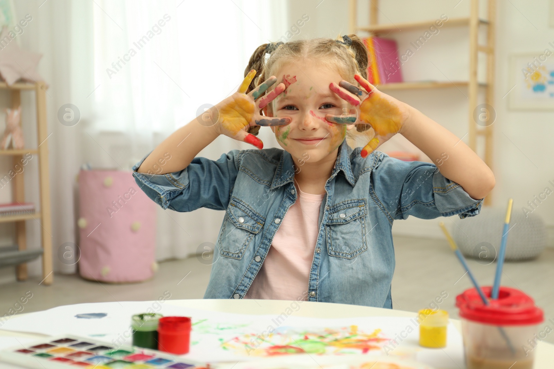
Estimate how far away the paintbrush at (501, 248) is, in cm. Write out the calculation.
Opposite edges: (510, 199), (494, 299)
Physical size across the line of sight ≈ 11.8 cm
Size in the image = √((510 - 494)² + (299 - 199)²) = 101 px
Focal length ≈ 1240 px
Depth = focal length · physical size / size in the image = 1240 · 11.8 / 101 = 144.9 cm
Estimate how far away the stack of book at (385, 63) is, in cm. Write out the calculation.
Opposite edges: (377, 36), (384, 83)
Physical size across the line of sight ≈ 20.9 cm
Size in the image = √((384 - 377)² + (83 - 36)²) = 48 px
Depth = focal length · physical size / size in the image = 1240 · 20.9 / 48 = 539.9 cm
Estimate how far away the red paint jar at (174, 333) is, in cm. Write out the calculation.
Opposite edges: (174, 316), (174, 354)
Physical size across the line of sight ≈ 4.6 cm
Size in the image = 354 - 316 = 38 px
Depth = focal length · physical size / size in the image = 1240 · 4.6 / 38 = 150.1 cm
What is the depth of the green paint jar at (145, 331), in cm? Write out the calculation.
Opposite edges: (146, 313), (146, 348)
Physical size across the line of sight ≈ 4.3 cm
Size in the image = 348 - 313 = 35 px
Depth = focal length · physical size / size in the image = 1240 · 4.3 / 35 = 152.3 cm
